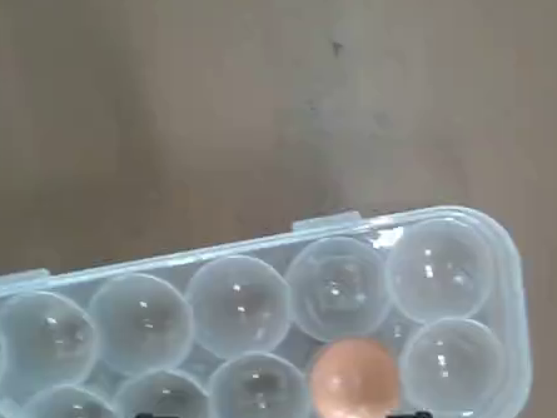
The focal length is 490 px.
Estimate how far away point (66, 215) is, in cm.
24.7
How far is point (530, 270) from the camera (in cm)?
25.2
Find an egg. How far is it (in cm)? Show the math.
Location: (356, 373)
Opposite edges: (309, 386), (398, 386)
Apparent span = 398 − 309 = 89 px
Physical span ≈ 4.1 cm
Depth = focal length × physical span / apparent span = 490 × 4.1 / 89 = 22.6 cm
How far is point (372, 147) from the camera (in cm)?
24.3
